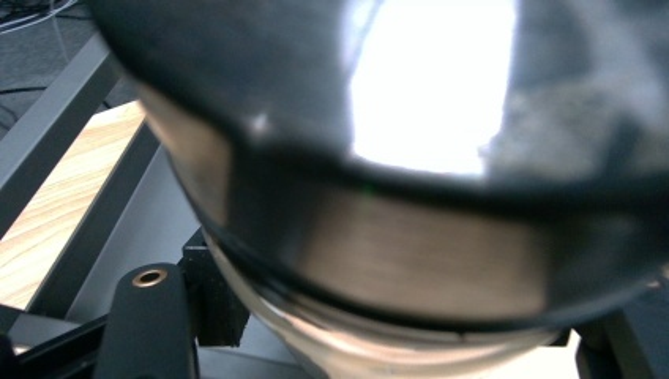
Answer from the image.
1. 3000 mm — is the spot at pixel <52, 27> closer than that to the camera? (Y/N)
Y
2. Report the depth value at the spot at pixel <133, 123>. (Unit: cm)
Its depth is about 34.3 cm.
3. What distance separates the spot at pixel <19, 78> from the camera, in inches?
I'd estimate 47.4 in.
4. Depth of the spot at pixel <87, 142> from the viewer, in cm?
About 33.0 cm.
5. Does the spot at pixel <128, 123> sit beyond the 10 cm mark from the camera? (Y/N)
Y
